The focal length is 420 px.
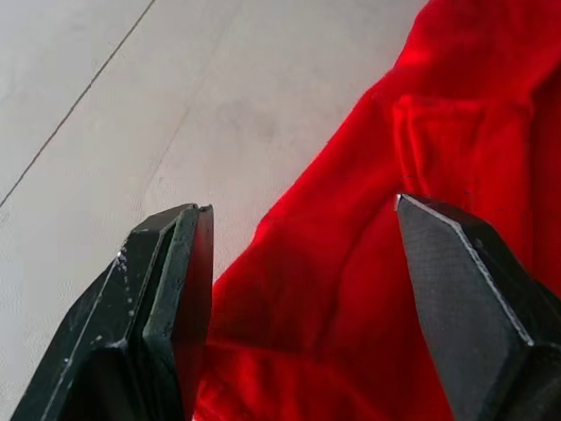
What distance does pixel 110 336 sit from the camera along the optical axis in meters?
0.056

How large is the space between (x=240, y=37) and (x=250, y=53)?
0.010 metres

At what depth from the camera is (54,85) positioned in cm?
16.1

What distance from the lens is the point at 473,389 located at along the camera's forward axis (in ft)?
0.224

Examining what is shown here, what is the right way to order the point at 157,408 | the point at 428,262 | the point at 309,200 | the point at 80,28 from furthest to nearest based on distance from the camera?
1. the point at 80,28
2. the point at 309,200
3. the point at 428,262
4. the point at 157,408

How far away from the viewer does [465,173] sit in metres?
0.124

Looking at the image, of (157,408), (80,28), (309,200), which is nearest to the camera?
(157,408)

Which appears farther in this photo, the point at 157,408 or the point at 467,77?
the point at 467,77

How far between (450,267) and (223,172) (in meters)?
0.094

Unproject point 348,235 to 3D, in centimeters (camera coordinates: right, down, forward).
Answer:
(1.8, 0.7, 11.5)

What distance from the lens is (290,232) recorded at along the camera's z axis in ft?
0.371

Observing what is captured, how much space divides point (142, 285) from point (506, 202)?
10.4 cm

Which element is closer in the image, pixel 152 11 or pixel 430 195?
pixel 430 195

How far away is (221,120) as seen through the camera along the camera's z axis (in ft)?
0.530

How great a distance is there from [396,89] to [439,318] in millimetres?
90

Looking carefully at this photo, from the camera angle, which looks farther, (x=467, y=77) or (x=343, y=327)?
(x=467, y=77)

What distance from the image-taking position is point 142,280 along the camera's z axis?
6.4 centimetres

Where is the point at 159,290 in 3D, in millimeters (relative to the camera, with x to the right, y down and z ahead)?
(-19, 12, 64)

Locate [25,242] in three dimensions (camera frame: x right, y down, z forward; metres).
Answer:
(-0.084, 0.011, 0.133)

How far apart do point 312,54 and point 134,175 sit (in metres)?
0.096

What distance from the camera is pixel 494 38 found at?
0.155 meters

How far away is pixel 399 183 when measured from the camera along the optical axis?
0.128 meters

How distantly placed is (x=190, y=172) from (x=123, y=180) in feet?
0.078
